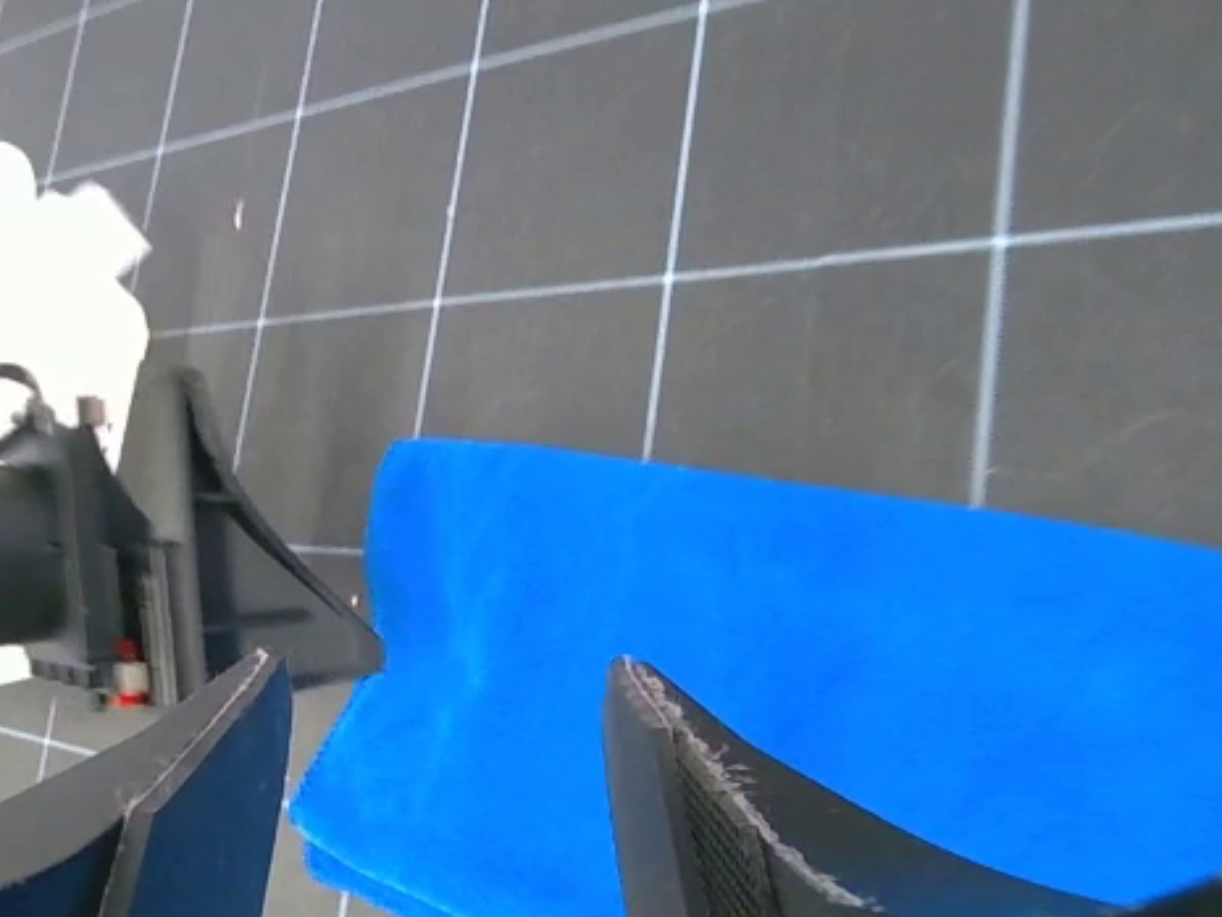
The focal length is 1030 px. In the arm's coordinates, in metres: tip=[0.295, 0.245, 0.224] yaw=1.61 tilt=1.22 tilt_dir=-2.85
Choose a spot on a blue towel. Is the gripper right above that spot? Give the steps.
Blue towel: at (1063, 700)
Where the gripper would land: (832, 775)
Gap right in the picture ≈ 0.066 m
Gap up in the picture ≈ 0.016 m
Picture right, in the arm's axes = (cos(yaw), sin(yaw)) = (cos(1.61), sin(1.61)) = (-0.039, 0.999)
Picture up, in the arm's axes = (-sin(yaw), cos(yaw)) = (-0.999, -0.039)
Move = gap right * picture right + gap up * picture up = 0.066 * (-0.039, 0.999) + 0.016 * (-0.999, -0.039) = (-0.019, 0.065) m
New position = tip + move = (0.295, 0.245) + (-0.019, 0.065) = (0.276, 0.310) m
Distance to move = sqrt((-0.019)^2 + 0.065^2) = 0.068 m
Lined up (within 0.02 m)? 0.068 >= 0.02, so no
